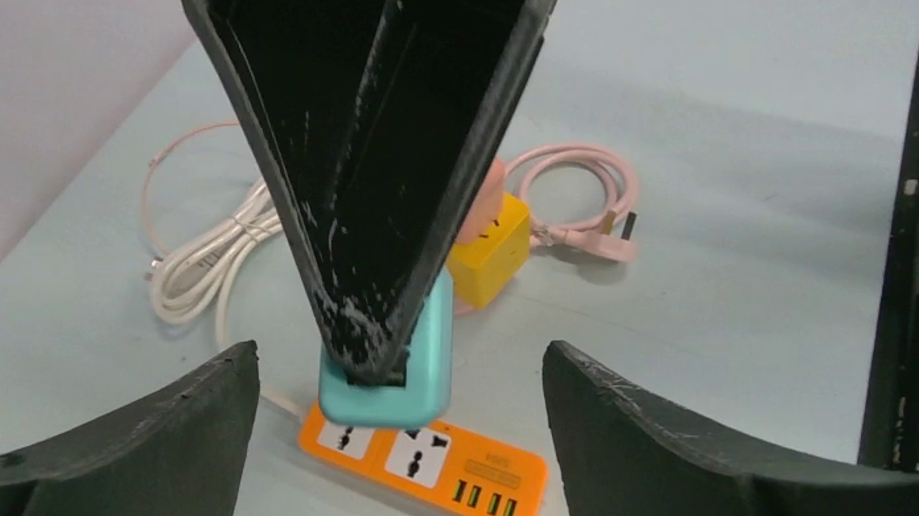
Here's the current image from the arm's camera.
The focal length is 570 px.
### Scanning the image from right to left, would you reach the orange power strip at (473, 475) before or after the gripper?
before

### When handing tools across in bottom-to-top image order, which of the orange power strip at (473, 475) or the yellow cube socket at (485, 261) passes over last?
the yellow cube socket

